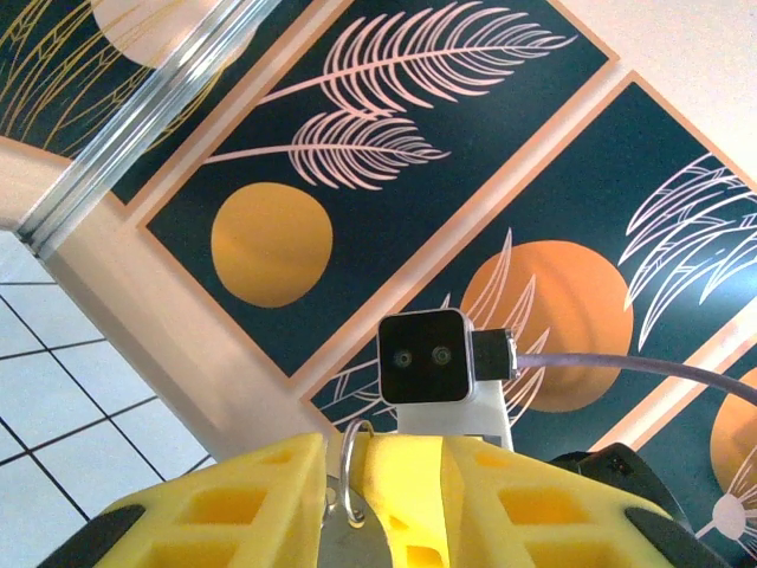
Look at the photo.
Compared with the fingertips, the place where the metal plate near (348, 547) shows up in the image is lower.
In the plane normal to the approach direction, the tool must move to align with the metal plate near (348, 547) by 0 inches to the left and 2 inches down.
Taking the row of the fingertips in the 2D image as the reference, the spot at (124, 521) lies below it.
